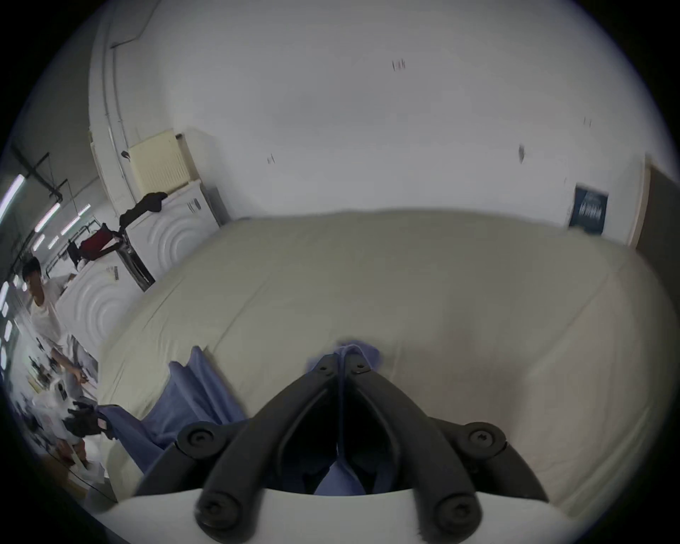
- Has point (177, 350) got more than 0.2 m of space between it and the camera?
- Yes
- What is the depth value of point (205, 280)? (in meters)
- That's 0.616 m.
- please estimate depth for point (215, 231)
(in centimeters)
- 115.4 cm from the camera.
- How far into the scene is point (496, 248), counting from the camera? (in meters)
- It's roughly 0.350 m from the lens.
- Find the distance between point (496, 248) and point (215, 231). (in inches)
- It's about 56.4 in.
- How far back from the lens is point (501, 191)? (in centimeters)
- Maybe 45.8 cm.
